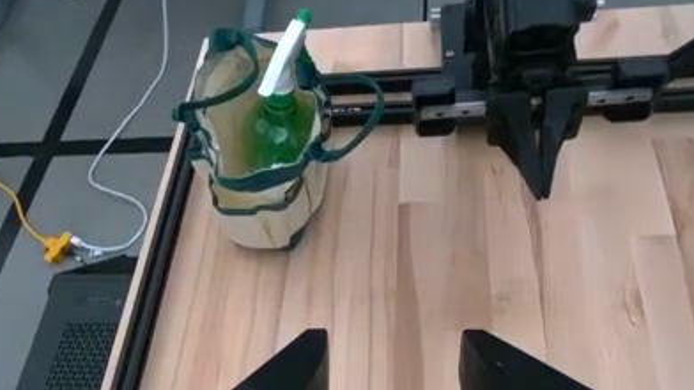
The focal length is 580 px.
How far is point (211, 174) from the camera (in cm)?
53.0
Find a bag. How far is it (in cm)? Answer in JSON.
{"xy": [268, 199], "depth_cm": 51.9}
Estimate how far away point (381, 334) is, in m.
0.555
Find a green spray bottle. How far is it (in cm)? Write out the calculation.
Pixel: (280, 119)
Endpoints: (260, 82), (316, 105)
Apparent size = sqrt((316 - 260)^2 + (105 - 82)^2) = 61 px
True size ≈ 5.7 cm
Depth = focal length * true size / apparent size = 580 * 5.7 / 61 = 54.2 cm
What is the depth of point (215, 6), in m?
2.305
